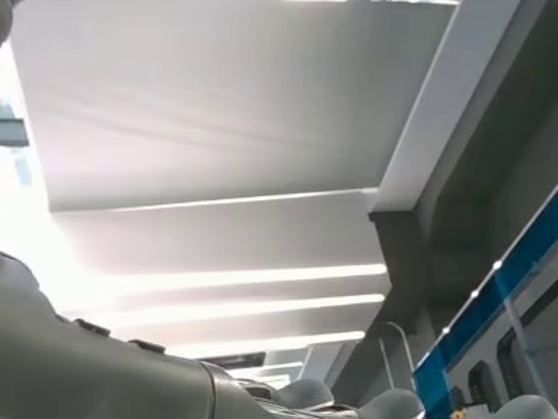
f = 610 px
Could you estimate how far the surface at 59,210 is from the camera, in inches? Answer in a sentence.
From where the picture was taken, the surface at 59,210 is about 150.4 inches away.
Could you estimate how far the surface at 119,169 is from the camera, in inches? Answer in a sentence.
From where the picture was taken, the surface at 119,169 is about 141.4 inches away.
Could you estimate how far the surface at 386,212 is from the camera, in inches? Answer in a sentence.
From where the picture was taken, the surface at 386,212 is about 157.6 inches away.
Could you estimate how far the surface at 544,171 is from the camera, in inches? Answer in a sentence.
From where the picture was taken, the surface at 544,171 is about 122.9 inches away.
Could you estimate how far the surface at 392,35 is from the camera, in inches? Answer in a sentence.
From where the picture was taken, the surface at 392,35 is about 118.5 inches away.
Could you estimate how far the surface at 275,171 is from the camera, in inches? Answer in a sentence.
From where the picture was taken, the surface at 275,171 is about 146.7 inches away.
